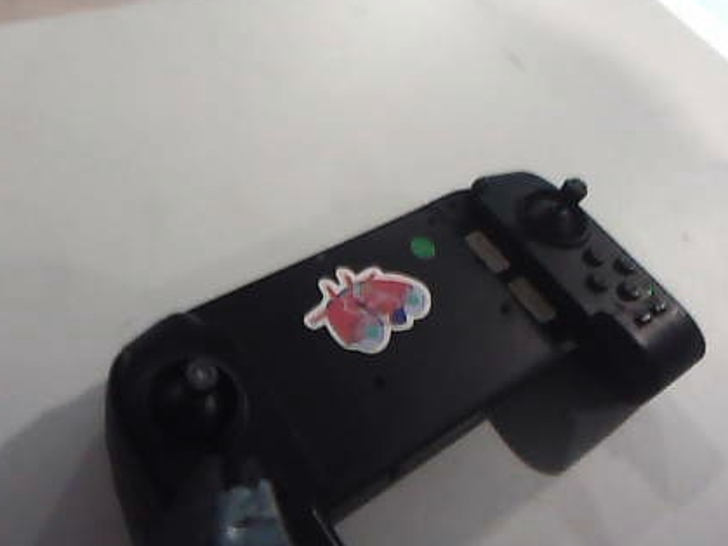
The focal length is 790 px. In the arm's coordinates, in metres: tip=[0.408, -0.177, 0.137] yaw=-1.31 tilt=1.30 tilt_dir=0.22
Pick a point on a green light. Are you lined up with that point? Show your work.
Green light: pixel (421, 246)
Where the gripper would land if lowered vertically: below the picture
Gap right in the picture: about 0.079 m
Gap up in the picture: about 0.166 m
Picture right, in the arm's axes = (cos(yaw), sin(yaw)) = (cos(-1.31), sin(-1.31)) = (0.258, -0.966)
Picture up, in the arm's axes = (-sin(yaw), cos(yaw)) = (0.966, 0.258)
Move = gap right * picture right + gap up * picture up = 0.079 * (0.258, -0.966) + 0.166 * (0.966, 0.258) = (0.181, -0.033) m
New position = tip + move = (0.408, -0.177) + (0.181, -0.033) = (0.589, -0.210) m
Length of the move = sqrt(0.181^2 + (-0.033)^2) = 0.184 m
Lined up (within 0.02 m)? 0.184 >= 0.02, so no
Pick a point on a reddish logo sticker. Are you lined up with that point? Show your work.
Reddish logo sticker: pixel (370, 303)
Where the gripper would land if lowered vertically: below the picture
Gap right in the picture: about 0.057 m
Gap up in the picture: about 0.135 m
Picture right, in the arm's axes = (cos(yaw), sin(yaw)) = (cos(-1.31), sin(-1.31)) = (0.258, -0.966)
Picture up, in the arm's axes = (-sin(yaw), cos(yaw)) = (0.966, 0.258)
Move = gap right * picture right + gap up * picture up = 0.057 * (0.258, -0.966) + 0.135 * (0.966, 0.258) = (0.145, -0.020) m
New position = tip + move = (0.408, -0.177) + (0.145, -0.020) = (0.553, -0.197) m
Length of the move = sqrt(0.145^2 + (-0.020)^2) = 0.146 m
Lined up (within 0.02 m)? 0.146 >= 0.02, so no
